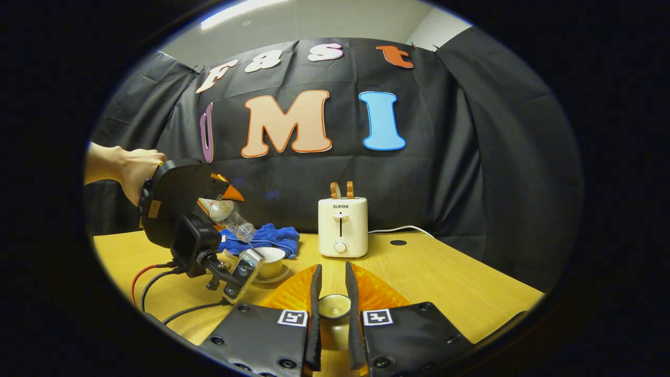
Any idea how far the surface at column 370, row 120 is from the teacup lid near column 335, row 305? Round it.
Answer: About 67 cm
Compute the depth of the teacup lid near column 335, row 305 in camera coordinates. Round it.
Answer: About 9 cm
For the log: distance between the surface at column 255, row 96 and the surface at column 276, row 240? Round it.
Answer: About 72 cm
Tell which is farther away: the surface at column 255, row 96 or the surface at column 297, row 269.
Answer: The surface at column 255, row 96
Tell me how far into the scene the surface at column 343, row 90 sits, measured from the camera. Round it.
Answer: About 59 cm
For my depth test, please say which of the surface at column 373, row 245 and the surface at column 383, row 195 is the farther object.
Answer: The surface at column 383, row 195
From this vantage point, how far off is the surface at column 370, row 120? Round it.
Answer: About 60 cm
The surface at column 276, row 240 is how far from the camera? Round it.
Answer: About 42 cm
